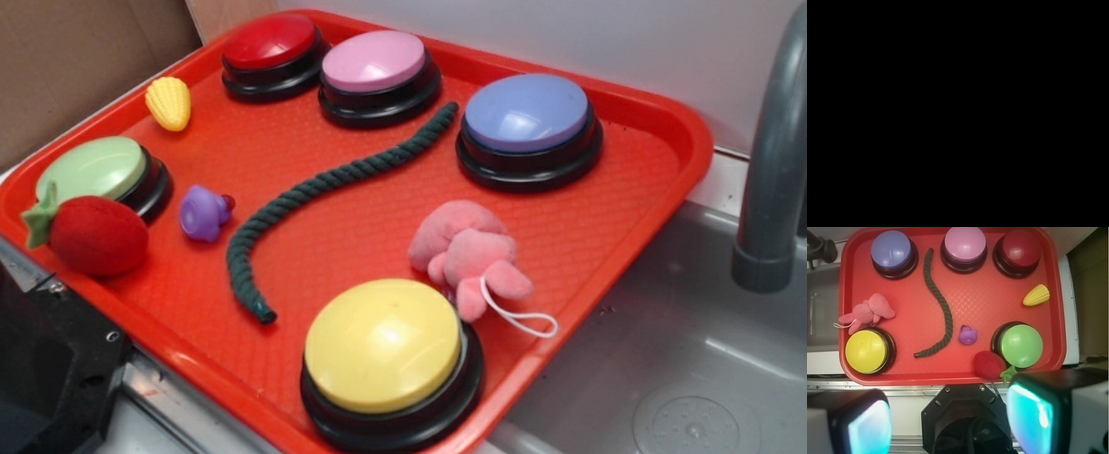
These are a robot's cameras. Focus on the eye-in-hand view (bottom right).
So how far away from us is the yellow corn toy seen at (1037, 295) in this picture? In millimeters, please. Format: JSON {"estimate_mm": 275}
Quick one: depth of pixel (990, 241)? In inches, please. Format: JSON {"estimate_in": 11.6}
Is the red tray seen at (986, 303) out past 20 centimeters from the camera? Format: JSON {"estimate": true}
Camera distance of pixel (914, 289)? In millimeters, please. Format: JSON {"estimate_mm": 298}
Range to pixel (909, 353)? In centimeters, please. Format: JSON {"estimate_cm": 29.4}
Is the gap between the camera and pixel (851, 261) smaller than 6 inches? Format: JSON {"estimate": false}
